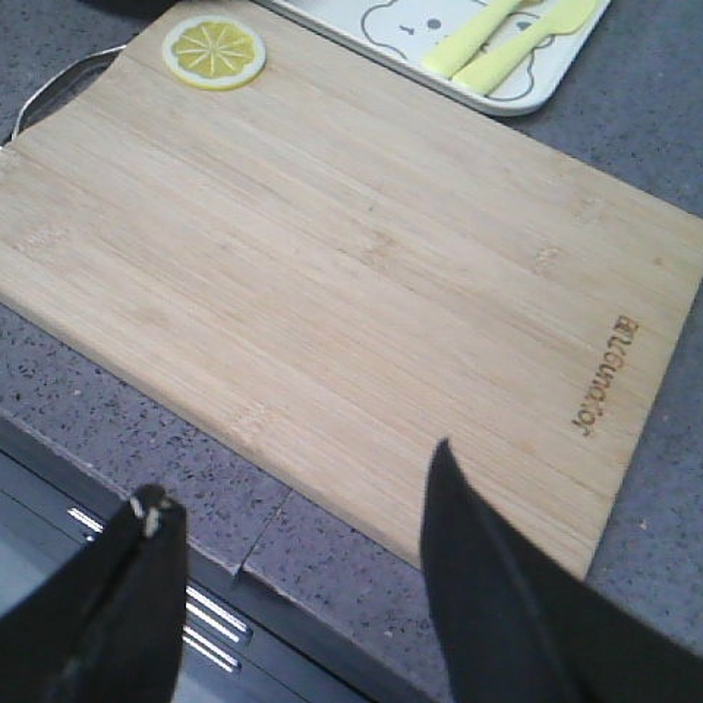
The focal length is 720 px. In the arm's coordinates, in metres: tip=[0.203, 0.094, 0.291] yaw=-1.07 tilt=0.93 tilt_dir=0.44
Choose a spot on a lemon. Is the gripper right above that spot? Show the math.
Lemon: at (213, 51)
Spot straight below the gripper: (265, 676)
Offset right in the picture ≈ -0.032 m
Offset up in the picture ≈ 0.317 m
Picture right, in the arm's axes = (cos(yaw), sin(yaw)) = (cos(-1.07), sin(-1.07)) = (0.480, -0.877)
Picture up, in the arm's axes = (-sin(yaw), cos(yaw)) = (0.877, 0.480)
Move = offset right × picture right + offset up × picture up = -0.032 × (0.480, -0.877) + 0.317 × (0.877, 0.480) = (0.263, 0.180) m
Goal = tip + move = (0.203, 0.094) + (0.263, 0.180) = (0.466, 0.274) m
Distance to move = √(0.263² + 0.180²) = 0.319 m
Lined up (within 0.02 m)? 0.319 ≥ 0.02, so no
